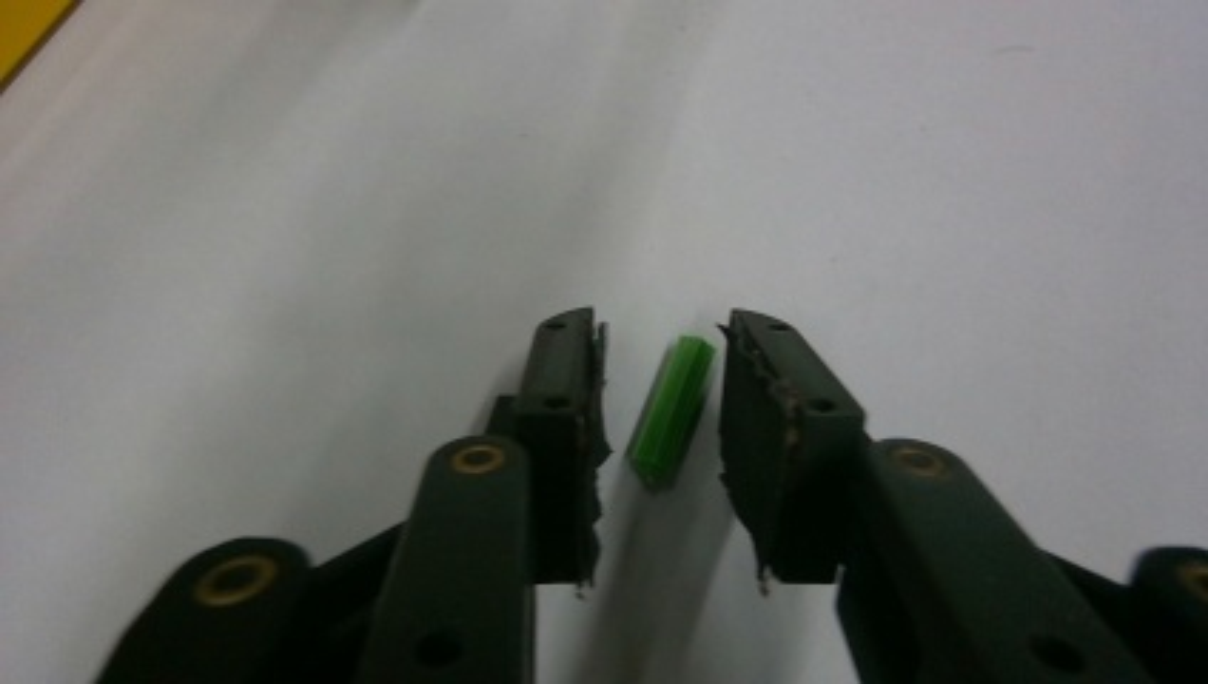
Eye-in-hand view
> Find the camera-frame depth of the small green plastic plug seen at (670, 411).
The depth is 108 millimetres.
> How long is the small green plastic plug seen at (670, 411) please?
I'd put the small green plastic plug seen at (670, 411) at 28 millimetres.
